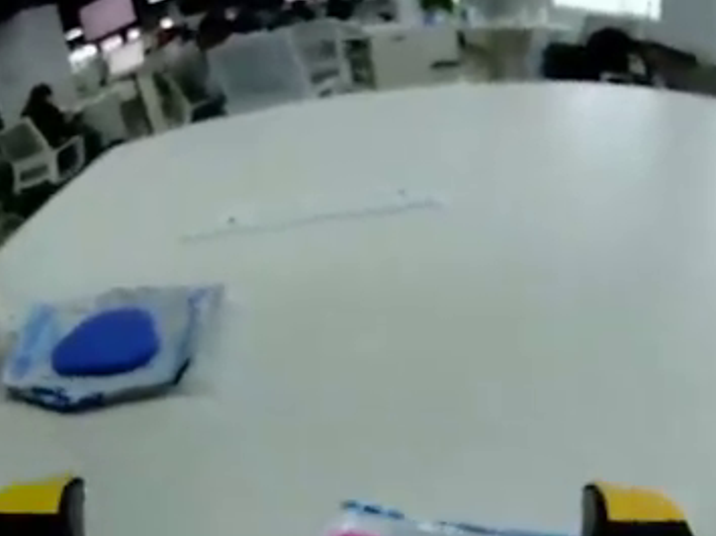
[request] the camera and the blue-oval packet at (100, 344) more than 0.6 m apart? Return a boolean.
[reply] false
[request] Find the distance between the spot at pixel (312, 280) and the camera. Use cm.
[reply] 36.6 cm
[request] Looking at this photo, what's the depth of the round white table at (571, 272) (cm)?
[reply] 33.0 cm
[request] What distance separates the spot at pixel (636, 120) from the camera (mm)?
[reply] 653 mm
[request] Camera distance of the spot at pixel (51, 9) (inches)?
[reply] 138.0 in
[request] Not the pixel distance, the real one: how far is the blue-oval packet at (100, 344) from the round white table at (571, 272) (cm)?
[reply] 39.8 cm
